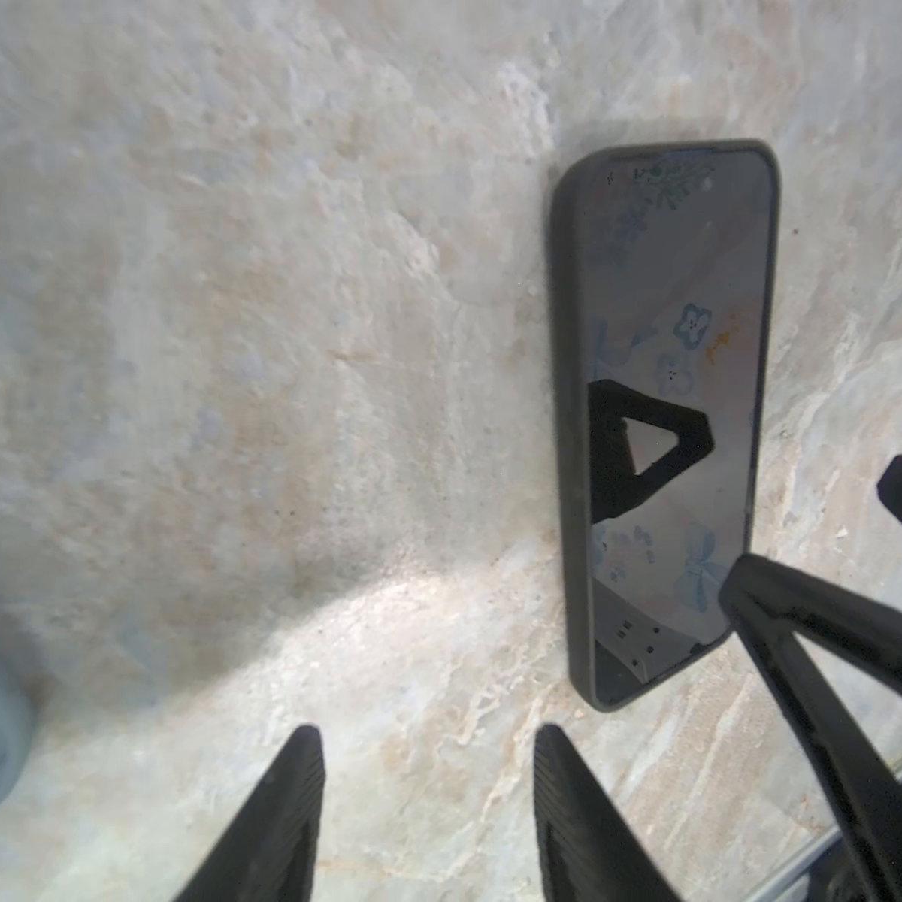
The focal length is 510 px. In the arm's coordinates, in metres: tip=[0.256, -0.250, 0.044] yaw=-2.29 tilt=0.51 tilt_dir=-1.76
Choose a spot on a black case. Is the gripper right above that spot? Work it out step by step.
Black case: at (567, 407)
Going straight down, the gripper lands at: (361, 655)
Gap right in the picture ≈ 0.056 m
Gap up in the picture ≈ 0.054 m
Picture right, in the arm's axes = (cos(yaw), sin(yaw)) = (cos(-2.29), sin(-2.29)) = (-0.659, -0.752)
Picture up, in the arm's axes = (-sin(yaw), cos(yaw)) = (0.752, -0.659)
Move = gap right × picture right + gap up × picture up = 0.056 × (-0.659, -0.752) + 0.054 × (0.752, -0.659) = (0.004, -0.078) m
Goal = tip + move = (0.256, -0.250) + (0.004, -0.078) = (0.260, -0.328) m
Distance to move = √(0.004² + (-0.078)²) = 0.078 m
Lined up (within 0.02 m)? 0.078 ≥ 0.02, so no
